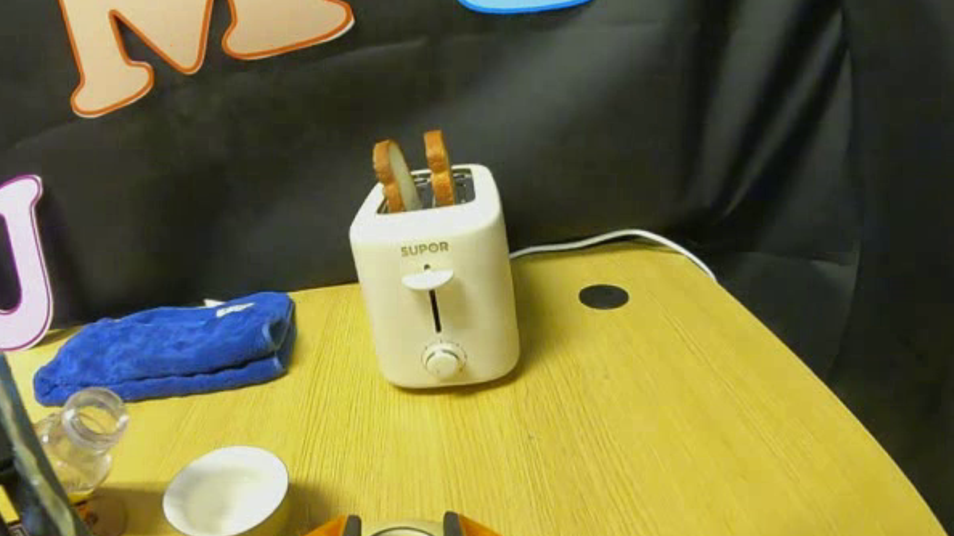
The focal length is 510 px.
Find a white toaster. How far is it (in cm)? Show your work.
Pixel: (434, 247)
Edge pixels: (362, 290), (510, 267)
Span in the image = sqrt((510 - 362)^2 + (290 - 267)^2) = 150 px
Physical span: about 12.2 cm
Distance from the camera = focal length * physical span / span in the image = 510 * 12.2 / 150 = 41.5 cm
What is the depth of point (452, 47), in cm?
54.3
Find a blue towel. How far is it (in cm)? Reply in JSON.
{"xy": [163, 352], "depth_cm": 57.3}
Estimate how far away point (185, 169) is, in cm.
64.2
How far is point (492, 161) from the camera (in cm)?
61.1
